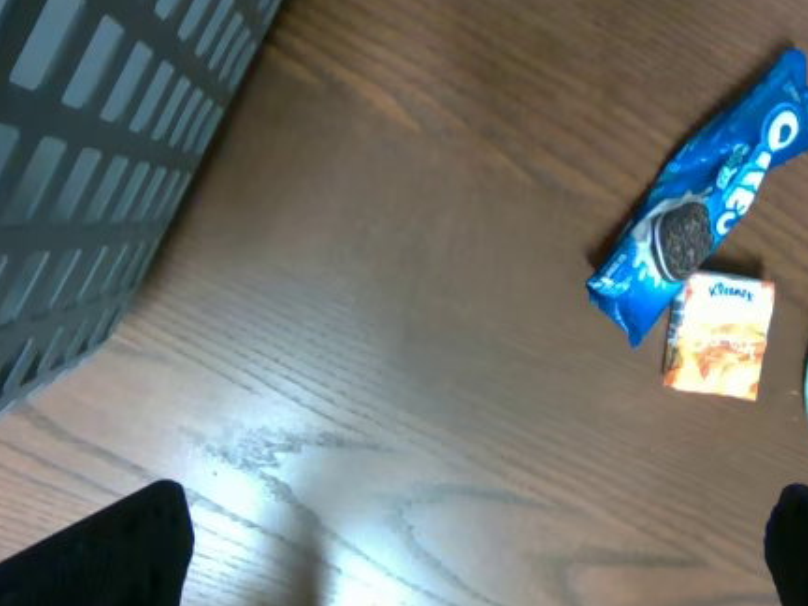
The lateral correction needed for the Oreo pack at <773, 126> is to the right.
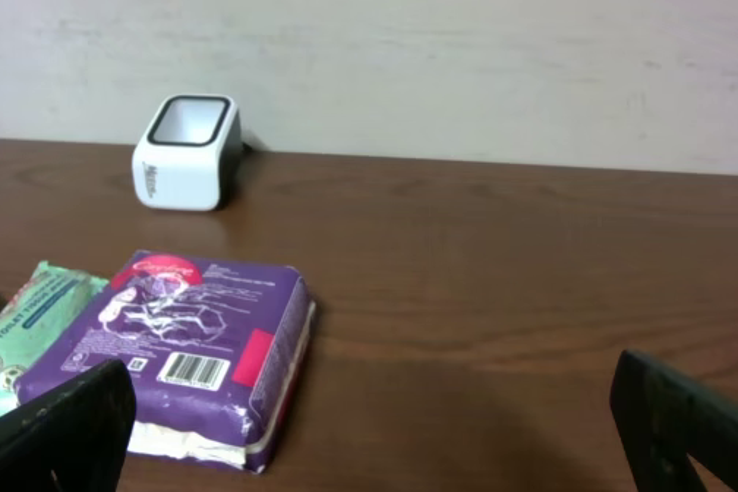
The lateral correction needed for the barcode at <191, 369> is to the left.
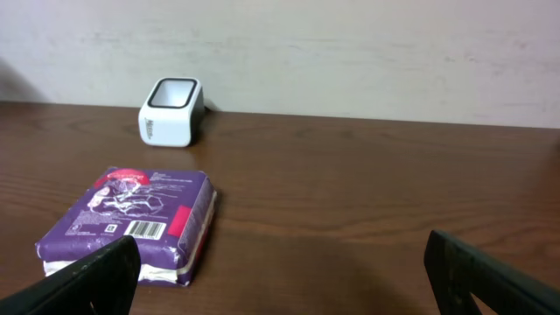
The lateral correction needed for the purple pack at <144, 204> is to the left.
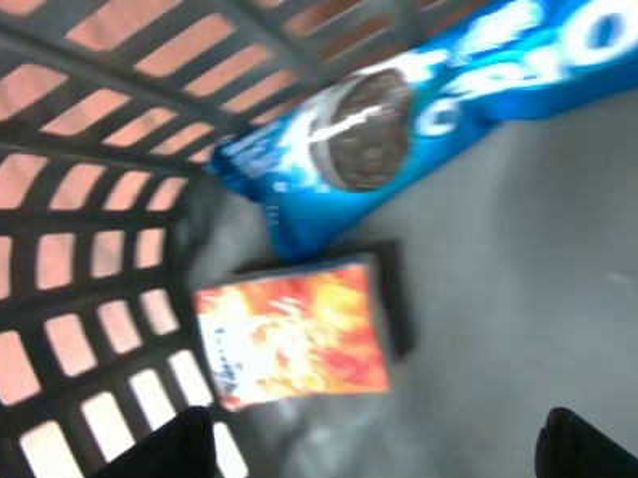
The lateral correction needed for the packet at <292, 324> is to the left.
